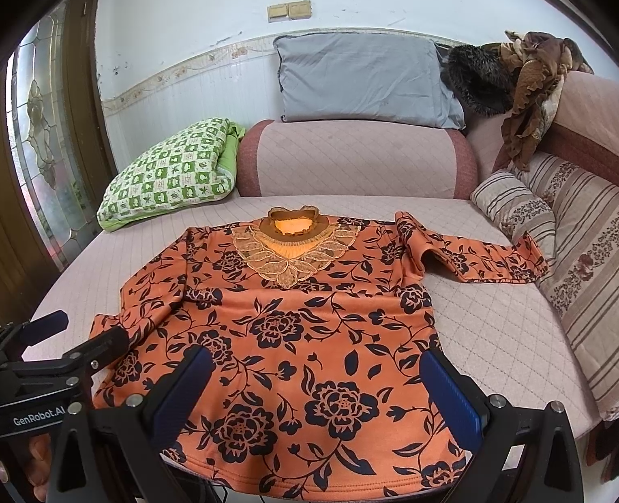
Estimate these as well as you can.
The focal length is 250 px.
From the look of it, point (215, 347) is 11.6 inches from the camera.
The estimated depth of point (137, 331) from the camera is 11.5 inches.
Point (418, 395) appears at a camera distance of 8.3 inches.
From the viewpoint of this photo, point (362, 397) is 8.8 inches away.
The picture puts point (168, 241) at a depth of 22.0 inches.
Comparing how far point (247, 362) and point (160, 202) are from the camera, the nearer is point (247, 362).
